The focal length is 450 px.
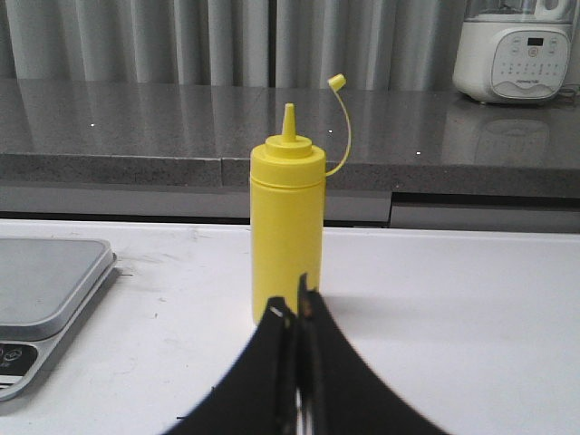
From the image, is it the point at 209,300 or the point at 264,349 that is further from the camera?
the point at 209,300

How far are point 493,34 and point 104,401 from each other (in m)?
0.913

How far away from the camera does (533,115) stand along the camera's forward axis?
2.834ft

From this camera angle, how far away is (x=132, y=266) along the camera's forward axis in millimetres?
507

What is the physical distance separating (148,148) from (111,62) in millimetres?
673

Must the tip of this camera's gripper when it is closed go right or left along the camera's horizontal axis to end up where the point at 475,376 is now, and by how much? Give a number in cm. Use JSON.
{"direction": "right", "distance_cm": 14.9}

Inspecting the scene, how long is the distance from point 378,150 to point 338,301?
10.03 inches

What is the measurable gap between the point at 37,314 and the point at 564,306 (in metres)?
0.491

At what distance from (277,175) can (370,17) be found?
0.886m

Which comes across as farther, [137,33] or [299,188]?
[137,33]

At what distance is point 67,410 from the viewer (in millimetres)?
325

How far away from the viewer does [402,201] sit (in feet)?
1.970

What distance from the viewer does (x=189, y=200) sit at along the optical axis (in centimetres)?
60.5

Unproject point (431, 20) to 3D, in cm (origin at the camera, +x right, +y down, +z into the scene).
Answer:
(34.4, -44.4, 107.0)

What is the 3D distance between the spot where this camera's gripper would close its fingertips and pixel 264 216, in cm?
24.2

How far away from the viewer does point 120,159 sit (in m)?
0.570

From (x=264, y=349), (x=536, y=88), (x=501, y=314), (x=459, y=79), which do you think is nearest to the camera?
(x=264, y=349)

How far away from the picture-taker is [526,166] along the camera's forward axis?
569mm

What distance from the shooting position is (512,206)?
59.6cm

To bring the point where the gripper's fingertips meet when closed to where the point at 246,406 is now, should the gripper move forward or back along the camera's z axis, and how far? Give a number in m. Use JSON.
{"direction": "back", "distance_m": 0.049}

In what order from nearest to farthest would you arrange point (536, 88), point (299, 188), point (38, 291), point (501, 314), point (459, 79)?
1. point (299, 188)
2. point (38, 291)
3. point (501, 314)
4. point (536, 88)
5. point (459, 79)

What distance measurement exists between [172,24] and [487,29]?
0.721m

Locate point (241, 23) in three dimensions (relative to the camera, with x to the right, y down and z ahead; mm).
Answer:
(-113, -456, 1114)

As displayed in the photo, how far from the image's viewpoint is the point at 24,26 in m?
1.101

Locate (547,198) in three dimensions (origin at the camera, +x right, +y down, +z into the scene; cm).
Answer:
(34.2, -1.2, 59.0)

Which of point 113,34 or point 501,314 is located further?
point 113,34

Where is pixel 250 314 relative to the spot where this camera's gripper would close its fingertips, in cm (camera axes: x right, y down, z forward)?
(-3.8, 7.2, 31.5)
